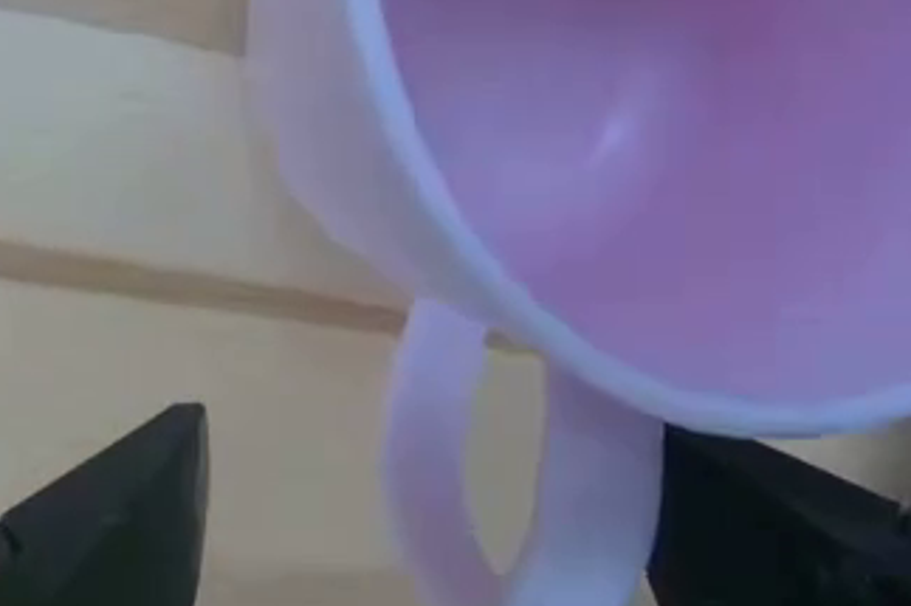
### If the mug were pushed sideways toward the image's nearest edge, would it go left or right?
right

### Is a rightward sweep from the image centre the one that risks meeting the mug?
yes

